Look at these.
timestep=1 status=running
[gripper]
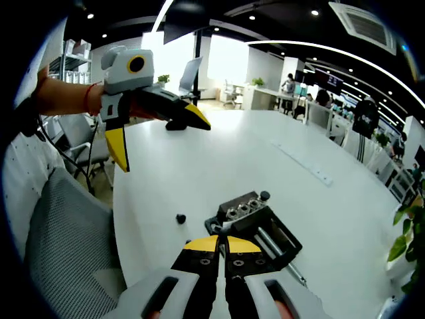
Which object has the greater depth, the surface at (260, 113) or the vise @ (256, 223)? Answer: surface at (260, 113)
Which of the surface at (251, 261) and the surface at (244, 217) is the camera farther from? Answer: surface at (244, 217)
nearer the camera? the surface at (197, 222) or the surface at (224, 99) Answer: surface at (197, 222)
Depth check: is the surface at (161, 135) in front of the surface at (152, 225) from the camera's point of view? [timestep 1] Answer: No.
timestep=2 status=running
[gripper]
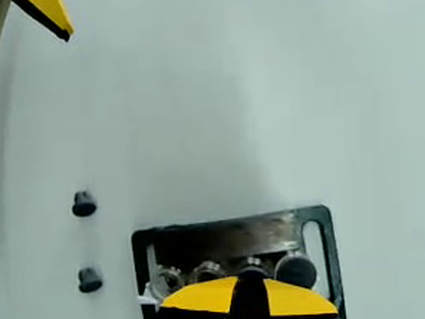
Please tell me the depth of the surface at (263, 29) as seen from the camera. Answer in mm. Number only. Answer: 232
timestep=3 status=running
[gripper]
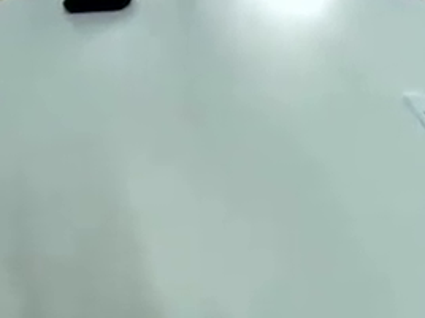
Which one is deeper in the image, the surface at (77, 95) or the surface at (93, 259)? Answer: surface at (77, 95)
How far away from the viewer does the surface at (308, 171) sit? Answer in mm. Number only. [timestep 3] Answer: 263
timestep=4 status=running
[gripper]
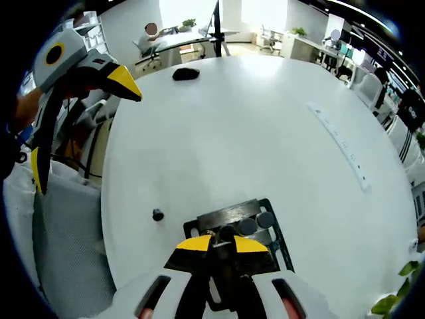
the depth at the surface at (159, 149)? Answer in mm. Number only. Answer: 264
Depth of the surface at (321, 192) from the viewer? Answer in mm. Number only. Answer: 212
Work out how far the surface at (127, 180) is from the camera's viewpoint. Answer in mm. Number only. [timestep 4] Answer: 234
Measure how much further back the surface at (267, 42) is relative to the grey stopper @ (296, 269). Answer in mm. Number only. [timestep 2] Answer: 95
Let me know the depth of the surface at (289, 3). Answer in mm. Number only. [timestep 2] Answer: 235
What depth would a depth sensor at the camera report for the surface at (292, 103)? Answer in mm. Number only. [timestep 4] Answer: 328
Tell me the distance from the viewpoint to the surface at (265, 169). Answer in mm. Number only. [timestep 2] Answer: 207
